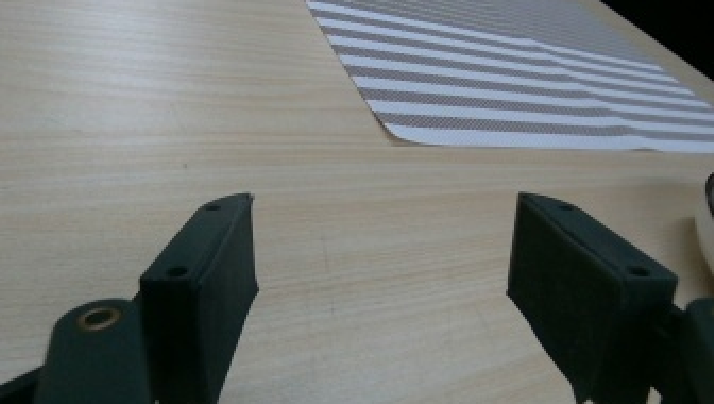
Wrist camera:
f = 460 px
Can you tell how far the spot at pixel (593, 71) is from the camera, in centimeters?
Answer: 43.2 cm or so.
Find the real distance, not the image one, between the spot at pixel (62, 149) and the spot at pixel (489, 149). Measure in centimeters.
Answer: Roughly 20.6 cm.
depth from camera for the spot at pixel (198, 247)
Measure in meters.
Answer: That's 0.076 m.
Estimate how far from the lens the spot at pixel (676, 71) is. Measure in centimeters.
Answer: Approximately 55.4 cm.
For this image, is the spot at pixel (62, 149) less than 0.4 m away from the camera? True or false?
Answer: True.
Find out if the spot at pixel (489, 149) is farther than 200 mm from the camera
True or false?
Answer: True.
